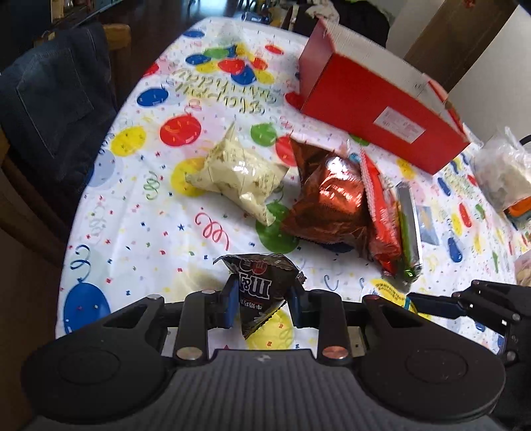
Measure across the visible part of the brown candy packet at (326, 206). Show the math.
Physical size: about 7.5 cm
Opposite edges: (321, 243), (335, 154)
Size in the image = sqrt((335 - 321)^2 + (243 - 154)^2) = 90 px
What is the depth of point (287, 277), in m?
0.13
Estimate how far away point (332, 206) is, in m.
0.18
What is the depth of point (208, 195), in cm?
22.1
